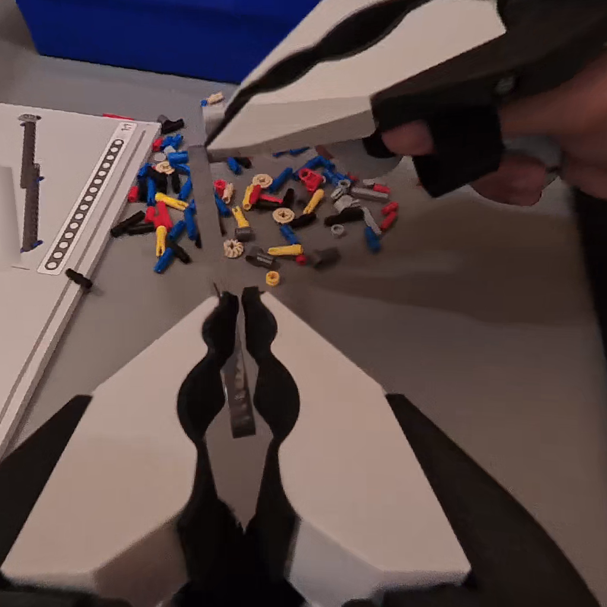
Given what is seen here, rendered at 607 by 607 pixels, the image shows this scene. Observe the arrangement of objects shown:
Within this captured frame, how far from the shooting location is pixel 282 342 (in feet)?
0.366

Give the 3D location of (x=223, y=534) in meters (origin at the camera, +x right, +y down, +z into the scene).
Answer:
(-0.032, 0.093, 0.179)

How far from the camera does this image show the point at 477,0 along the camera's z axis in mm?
163

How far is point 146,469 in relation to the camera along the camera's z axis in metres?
0.074

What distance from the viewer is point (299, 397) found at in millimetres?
94

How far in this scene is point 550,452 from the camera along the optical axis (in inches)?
8.65

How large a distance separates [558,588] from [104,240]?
0.857 feet

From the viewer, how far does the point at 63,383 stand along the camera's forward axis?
0.693 feet

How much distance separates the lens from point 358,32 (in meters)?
0.190

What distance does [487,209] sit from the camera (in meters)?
0.322

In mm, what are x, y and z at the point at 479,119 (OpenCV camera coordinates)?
(55, -58, 172)

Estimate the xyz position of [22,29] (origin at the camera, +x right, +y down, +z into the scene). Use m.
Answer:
(-0.247, -0.235, 0.414)

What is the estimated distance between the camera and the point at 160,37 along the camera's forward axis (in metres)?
0.365

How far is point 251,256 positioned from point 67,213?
0.378 feet
